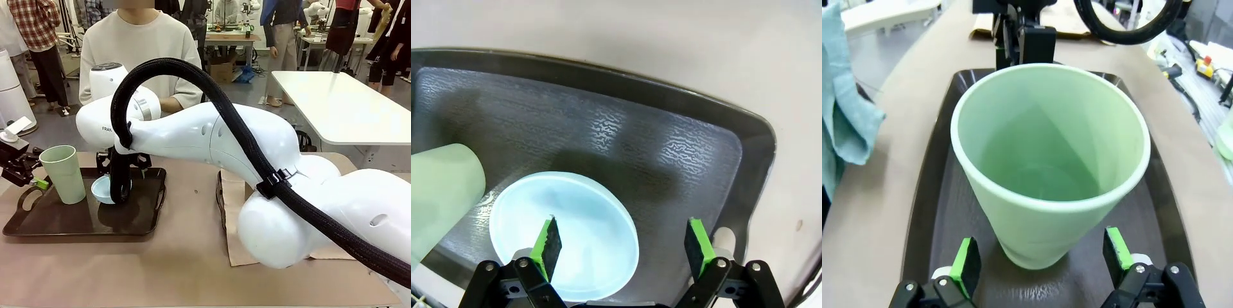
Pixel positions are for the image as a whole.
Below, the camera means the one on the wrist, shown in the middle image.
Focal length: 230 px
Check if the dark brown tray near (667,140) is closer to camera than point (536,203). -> Nope
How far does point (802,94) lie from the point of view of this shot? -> Approximately 16.7 centimetres
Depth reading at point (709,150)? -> Approximately 18.4 centimetres
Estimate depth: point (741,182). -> Approximately 18.3 centimetres
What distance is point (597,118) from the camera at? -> Approximately 18.3 centimetres
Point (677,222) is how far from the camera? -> Approximately 20.3 centimetres
